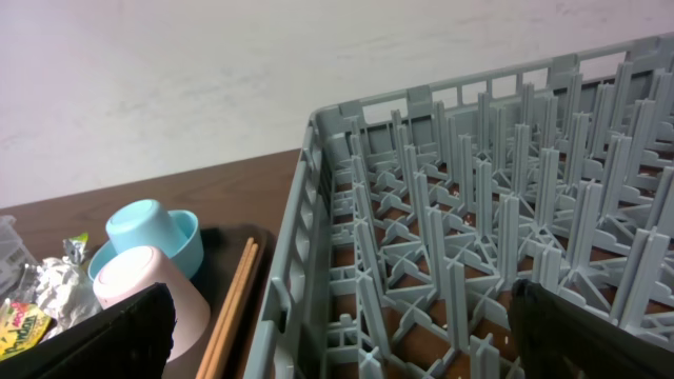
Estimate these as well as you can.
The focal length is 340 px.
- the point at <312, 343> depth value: 23.4 cm
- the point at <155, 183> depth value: 64.6 cm
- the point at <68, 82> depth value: 58.4 cm
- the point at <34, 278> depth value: 41.8 cm
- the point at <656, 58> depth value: 39.3 cm
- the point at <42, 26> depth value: 54.2 cm
